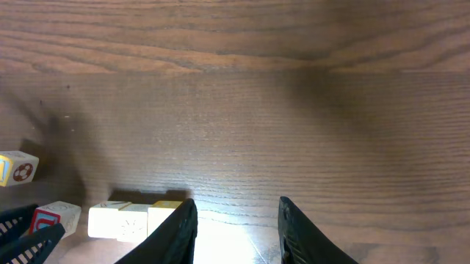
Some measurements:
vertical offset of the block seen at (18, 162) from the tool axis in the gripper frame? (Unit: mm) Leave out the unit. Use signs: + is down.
64
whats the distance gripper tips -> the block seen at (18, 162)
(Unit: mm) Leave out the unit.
278
